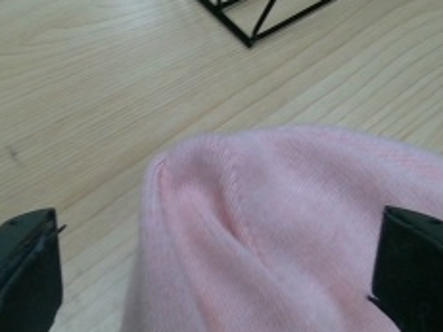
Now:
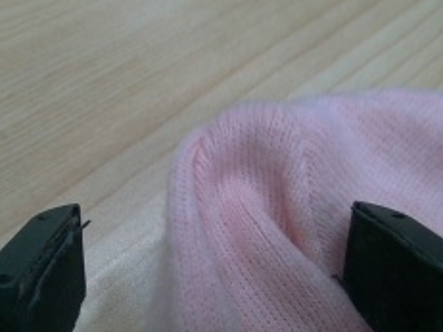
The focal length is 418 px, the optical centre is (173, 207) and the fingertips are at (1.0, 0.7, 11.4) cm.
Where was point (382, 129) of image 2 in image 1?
[292, 152]
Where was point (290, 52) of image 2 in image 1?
[245, 101]
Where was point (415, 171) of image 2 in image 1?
[316, 181]
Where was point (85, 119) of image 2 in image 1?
[87, 153]
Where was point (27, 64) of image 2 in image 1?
[44, 112]
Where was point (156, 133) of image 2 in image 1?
[140, 162]
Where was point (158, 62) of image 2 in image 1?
[143, 110]
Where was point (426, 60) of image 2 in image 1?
[352, 106]
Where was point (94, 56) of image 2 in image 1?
[95, 106]
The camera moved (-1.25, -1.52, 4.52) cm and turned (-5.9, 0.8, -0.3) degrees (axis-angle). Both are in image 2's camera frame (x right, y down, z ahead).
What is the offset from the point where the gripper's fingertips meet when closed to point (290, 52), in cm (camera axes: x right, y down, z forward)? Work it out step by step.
Same point in image 1: (245, 101)
Lens distortion: small
Corrected for the turn = (245, 101) rotated by (5.9, -0.8, 0.3) degrees = (242, 54)
Shift in x = 242 - 290 = -48 px
Pixels from centre = 242 - 173 = 69 px
Depth = (focal length × move right - pixels from centre × move ahead) / shift = (418 × (-1.25) - 69 × 4.52) / (-48) = (-522.5 - 311.88) / (-48) = -834.38 / (-48) = 17.4 cm
Right of the camera = (x - centre x) × depth / focal length = (290 - 173) × 17.4 / 418 = 4.9 cm
Down from the camera = (y - centre y) × depth / focal length = (52 - 207) × 17.4 / 418 = -6.5 cm
From the fingertips = (right, down, depth) - fingertips = (4.9, -6.5, 17.4) - (1.0, 0.7, 11.4) = (3.9, -7.2, 6.0) cm
If I closed now, would that point be between the fingertips? no
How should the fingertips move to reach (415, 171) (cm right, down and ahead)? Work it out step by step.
Same point in image 1: (316, 181)
Lens distortion: small
Corrected for the turn = (316, 181) rotated by (5.9, -0.8, 0.3) degrees = (311, 138)
Shift in x = 311 - 415 = -104 px
Pixels from centre = 311 - 173 = 138 px
Depth = (focal length × move right - pixels from centre × move ahead) / shift = (418 × (-1.25) - 138 × 4.52) / (-104) = (-522.5 - 623.76) / (-104) = -1146.26 / (-104) = 11.0 cm
Right of the camera = (x - centre x) × depth / focal length = (415 - 173) × 11.0 / 418 = 6.4 cm
Down from the camera = (y - centre y) × depth / focal length = (171 - 207) × 11.0 / 418 = -0.9 cm
From the fingertips = (right, down, depth) - fingertips = (6.4, -0.9, 11.0) - (1.0, 0.7, 11.4) = (5.4, -1.6, -0.4) cm
If I closed now, would that point be between the fingertips? no
